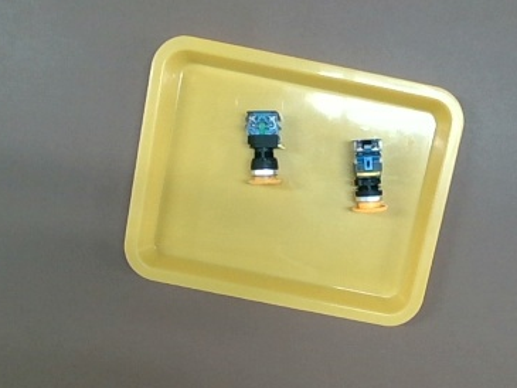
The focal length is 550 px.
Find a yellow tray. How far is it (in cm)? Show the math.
Position in the image: (288, 244)
Endpoints: (139, 151), (443, 212)
Size in the image = √((443 - 139)² + (212 - 151)²) = 310 px
Actual size ≈ 33.3 cm
Distance from the camera = focal length × actual size / size in the image = 550 × 33.3 / 310 = 59.1 cm
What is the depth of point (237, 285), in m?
0.604
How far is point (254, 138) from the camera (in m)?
0.575
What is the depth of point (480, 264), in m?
0.623
